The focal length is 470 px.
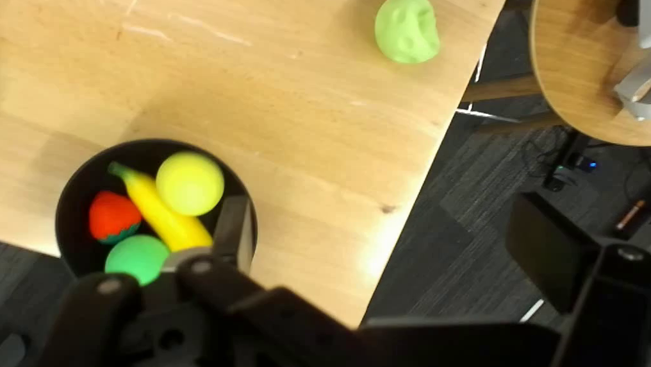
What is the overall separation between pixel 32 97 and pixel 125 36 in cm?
10.5

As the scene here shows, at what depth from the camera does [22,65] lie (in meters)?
0.433

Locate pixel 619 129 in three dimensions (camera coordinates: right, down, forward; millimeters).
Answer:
(402, -74, 648)

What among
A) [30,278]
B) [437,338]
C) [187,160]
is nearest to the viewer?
[437,338]

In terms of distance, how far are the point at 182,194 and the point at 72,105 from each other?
145mm

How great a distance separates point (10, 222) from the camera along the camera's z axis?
456 millimetres

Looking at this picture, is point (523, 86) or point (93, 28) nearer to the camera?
point (93, 28)

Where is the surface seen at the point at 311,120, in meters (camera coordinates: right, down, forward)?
(-0.014, -0.064, 0.473)

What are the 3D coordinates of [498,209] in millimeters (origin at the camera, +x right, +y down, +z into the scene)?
(525, 79, 1423)

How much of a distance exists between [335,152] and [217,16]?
17.4 cm

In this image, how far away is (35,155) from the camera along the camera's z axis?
44.7 centimetres

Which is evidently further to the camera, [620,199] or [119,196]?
[620,199]

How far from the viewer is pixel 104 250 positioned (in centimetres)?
45.1

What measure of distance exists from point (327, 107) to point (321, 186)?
3.19 inches

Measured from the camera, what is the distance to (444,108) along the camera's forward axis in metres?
0.489

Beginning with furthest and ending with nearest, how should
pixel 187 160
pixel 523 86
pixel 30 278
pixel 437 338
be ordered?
pixel 30 278
pixel 523 86
pixel 187 160
pixel 437 338

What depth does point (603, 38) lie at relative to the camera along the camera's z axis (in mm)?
619

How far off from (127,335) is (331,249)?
1.333 feet

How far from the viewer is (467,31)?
48.1cm

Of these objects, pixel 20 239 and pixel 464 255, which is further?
pixel 464 255

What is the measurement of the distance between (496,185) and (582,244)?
1355 mm

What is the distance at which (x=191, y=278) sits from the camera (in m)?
0.108

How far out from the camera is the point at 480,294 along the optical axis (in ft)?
4.815
